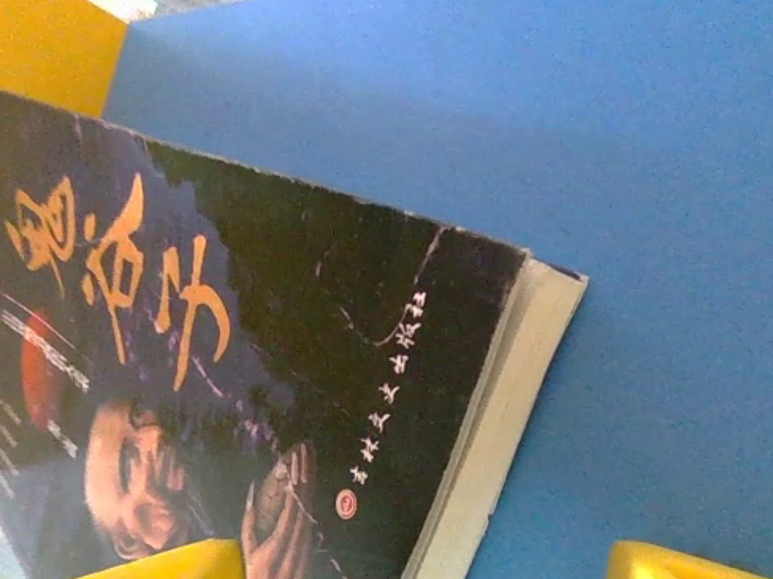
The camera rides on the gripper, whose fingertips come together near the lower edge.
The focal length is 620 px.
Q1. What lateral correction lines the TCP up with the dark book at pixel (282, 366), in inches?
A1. 1.2 in to the left

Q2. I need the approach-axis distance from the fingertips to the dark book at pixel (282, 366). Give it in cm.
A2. 4.3 cm

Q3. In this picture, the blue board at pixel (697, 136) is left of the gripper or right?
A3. Right

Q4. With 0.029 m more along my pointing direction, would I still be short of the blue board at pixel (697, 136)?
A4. Yes

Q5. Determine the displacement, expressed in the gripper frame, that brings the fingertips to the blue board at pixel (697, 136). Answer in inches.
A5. 1.8 in to the right, 2.3 in up, 1.6 in forward

